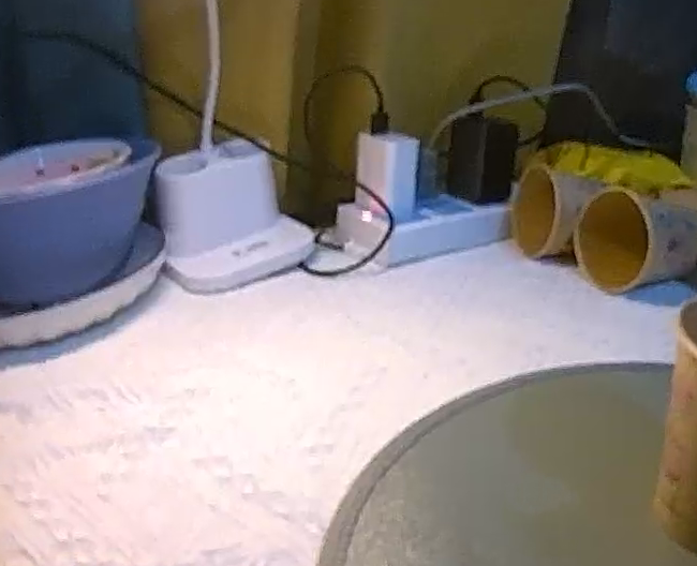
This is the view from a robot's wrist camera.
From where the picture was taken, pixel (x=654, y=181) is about 51.9 centimeters away.
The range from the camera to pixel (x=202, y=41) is 44.5 centimeters.
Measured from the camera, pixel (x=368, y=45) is 49.5 centimeters away.
